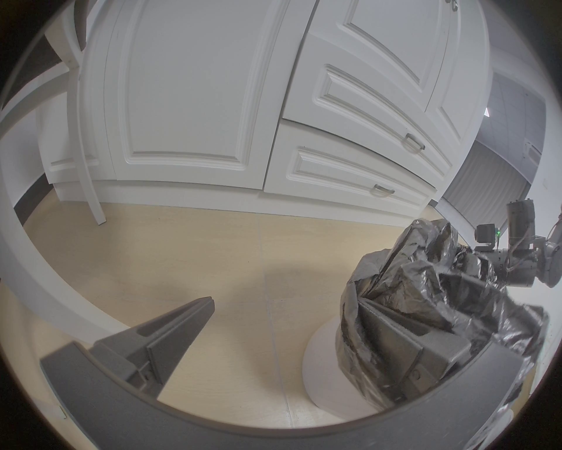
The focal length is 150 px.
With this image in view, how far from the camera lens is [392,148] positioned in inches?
13.40

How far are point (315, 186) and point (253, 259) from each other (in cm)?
25.2

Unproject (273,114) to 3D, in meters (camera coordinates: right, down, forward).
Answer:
(-0.013, -0.223, 0.265)

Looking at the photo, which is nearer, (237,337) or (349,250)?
(237,337)

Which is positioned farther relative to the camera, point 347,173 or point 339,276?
point 347,173

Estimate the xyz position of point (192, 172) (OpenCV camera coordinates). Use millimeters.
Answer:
(-206, -124, 315)

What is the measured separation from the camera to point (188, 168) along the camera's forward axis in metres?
0.305

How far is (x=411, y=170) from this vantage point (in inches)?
15.74

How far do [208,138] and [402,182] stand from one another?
24.20 inches

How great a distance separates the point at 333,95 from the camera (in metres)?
0.241

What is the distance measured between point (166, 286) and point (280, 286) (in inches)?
8.80

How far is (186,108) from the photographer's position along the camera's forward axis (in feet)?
0.718

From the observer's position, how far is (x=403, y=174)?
0.419m

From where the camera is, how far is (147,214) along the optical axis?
32.8 centimetres

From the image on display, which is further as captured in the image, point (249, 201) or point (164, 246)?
point (249, 201)

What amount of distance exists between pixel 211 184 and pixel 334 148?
1.029ft

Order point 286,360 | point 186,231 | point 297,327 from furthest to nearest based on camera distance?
point 186,231 → point 297,327 → point 286,360

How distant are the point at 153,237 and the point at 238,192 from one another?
0.239 metres

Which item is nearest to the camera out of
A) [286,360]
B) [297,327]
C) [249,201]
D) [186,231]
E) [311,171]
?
[286,360]

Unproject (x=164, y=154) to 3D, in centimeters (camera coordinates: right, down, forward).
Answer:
(-26.1, -15.9, 27.1)

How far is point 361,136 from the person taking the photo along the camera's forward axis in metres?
0.313

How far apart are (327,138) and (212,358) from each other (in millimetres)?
478

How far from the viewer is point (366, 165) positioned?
38.3 centimetres
